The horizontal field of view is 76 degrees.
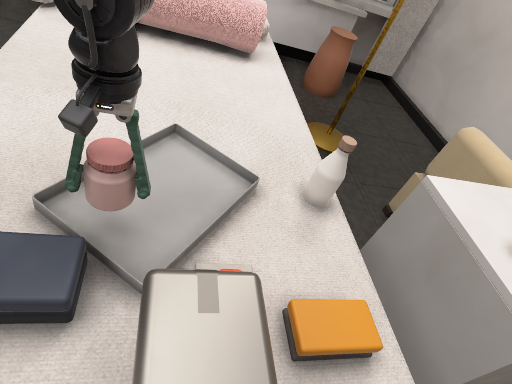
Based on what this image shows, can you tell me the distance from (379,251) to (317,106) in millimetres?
1900

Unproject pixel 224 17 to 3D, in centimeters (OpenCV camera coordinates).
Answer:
(-10.3, -57.0, 107.4)

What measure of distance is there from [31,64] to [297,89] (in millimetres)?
2389

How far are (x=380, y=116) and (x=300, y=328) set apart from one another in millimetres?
2935

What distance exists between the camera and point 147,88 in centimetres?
87.4

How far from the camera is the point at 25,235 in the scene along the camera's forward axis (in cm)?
43.1

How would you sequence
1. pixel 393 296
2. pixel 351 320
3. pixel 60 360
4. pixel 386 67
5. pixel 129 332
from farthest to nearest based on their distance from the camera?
pixel 386 67 → pixel 393 296 → pixel 351 320 → pixel 129 332 → pixel 60 360

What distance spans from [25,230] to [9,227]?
0.022 m

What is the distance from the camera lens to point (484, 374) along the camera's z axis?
30.18 inches

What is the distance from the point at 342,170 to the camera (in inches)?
26.68

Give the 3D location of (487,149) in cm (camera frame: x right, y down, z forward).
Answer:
(105.1, -19.3, 149.4)

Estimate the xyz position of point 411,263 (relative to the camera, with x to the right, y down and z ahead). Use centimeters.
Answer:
(47.7, 21.9, 101.0)

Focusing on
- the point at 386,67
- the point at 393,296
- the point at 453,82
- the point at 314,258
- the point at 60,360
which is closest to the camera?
the point at 60,360

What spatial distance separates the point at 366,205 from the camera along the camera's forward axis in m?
2.042

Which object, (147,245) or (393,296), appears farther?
(393,296)

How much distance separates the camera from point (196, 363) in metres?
0.269

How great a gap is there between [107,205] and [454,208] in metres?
0.874

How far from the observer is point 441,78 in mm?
3026

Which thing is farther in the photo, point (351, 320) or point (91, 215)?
point (91, 215)

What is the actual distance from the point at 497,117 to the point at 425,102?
0.777 metres

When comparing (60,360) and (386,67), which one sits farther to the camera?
(386,67)

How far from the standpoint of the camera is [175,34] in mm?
1165

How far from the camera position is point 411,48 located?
11.284 ft
